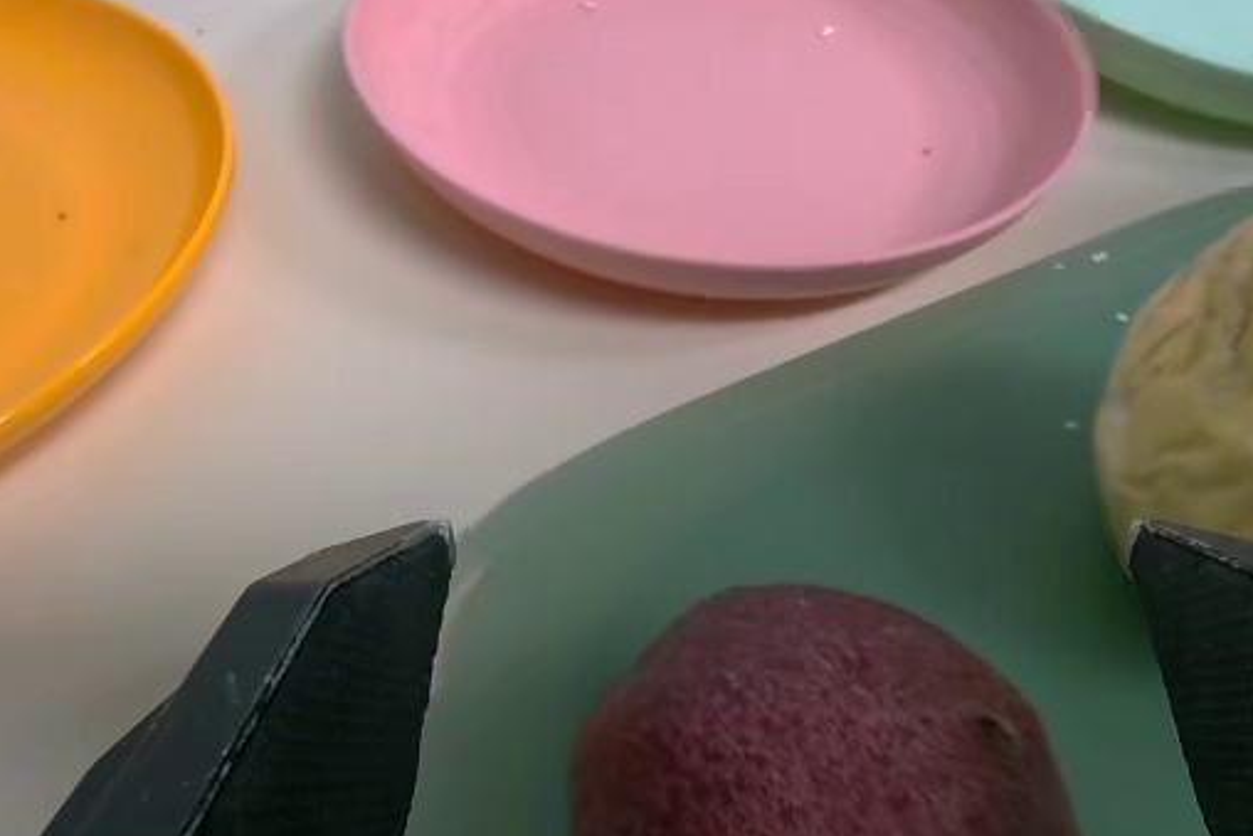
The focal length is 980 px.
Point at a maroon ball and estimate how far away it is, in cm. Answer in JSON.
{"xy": [829, 824], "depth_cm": 9.6}
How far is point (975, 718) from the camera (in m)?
0.107
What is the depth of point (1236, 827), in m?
0.083
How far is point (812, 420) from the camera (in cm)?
20.2
